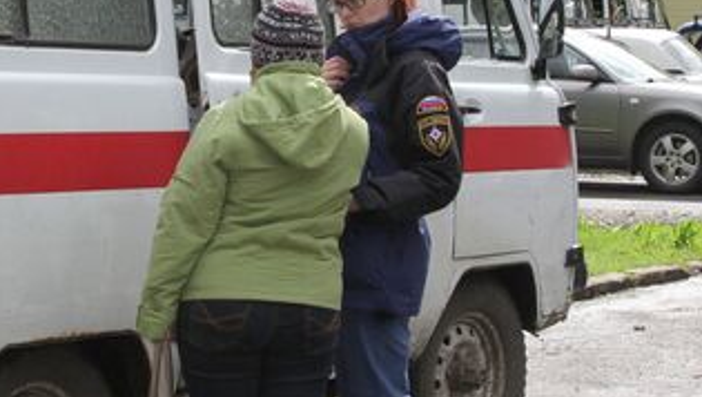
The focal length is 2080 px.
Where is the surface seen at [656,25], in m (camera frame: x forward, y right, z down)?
(36.48, 5.32, -3.01)

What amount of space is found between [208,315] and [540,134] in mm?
3270

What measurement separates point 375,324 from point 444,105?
0.69m

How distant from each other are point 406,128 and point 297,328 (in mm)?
865

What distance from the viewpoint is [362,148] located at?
5.92m

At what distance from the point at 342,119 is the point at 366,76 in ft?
1.94

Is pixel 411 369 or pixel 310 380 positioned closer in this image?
pixel 310 380

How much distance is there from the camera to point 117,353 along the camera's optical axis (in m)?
6.66

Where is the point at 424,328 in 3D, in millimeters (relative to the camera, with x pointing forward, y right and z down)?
(7967, 280, 498)

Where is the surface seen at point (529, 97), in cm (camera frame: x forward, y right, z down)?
(865, 74, -42)

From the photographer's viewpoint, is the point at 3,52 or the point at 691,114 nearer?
the point at 3,52

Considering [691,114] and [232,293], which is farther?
[691,114]

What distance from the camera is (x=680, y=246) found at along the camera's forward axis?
1713 cm

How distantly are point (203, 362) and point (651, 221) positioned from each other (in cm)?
1396

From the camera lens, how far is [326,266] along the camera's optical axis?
583 centimetres

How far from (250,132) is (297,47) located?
328mm

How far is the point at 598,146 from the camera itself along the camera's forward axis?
22.8 m

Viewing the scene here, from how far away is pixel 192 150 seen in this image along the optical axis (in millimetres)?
5731

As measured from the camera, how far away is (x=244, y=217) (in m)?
5.72

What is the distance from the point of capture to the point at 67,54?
6358 millimetres

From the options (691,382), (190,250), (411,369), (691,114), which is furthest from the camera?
(691,114)

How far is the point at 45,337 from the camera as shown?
6167mm

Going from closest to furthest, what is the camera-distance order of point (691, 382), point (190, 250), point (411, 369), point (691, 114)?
point (190, 250), point (411, 369), point (691, 382), point (691, 114)
